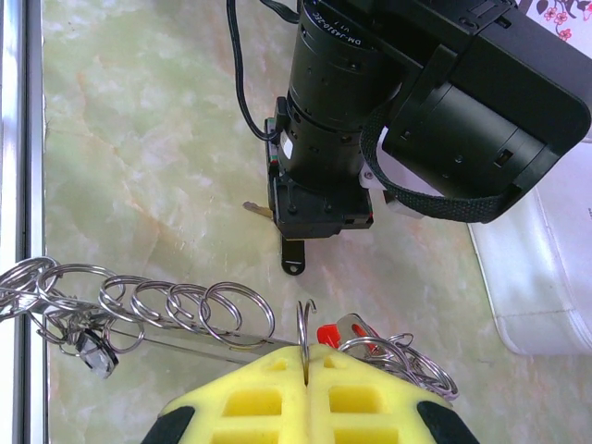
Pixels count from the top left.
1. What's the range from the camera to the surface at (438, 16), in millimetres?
It's 123 millimetres away.
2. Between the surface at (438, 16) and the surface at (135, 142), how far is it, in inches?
Close to 9.6 inches.
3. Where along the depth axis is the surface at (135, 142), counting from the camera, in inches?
The camera is 11.3 inches from the surface at (135, 142).
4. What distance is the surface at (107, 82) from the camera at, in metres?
Its depth is about 0.293 metres.
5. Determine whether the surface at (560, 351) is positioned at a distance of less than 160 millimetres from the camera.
no
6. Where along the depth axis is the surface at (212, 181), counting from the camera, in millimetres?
The camera is 309 millimetres from the surface at (212, 181).
